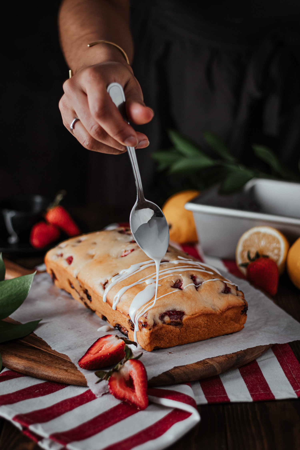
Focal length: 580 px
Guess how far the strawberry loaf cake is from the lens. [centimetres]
60.5 cm
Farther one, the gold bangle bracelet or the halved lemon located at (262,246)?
the halved lemon
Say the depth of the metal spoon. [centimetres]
56.1 cm
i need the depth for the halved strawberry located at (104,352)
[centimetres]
52.7 cm
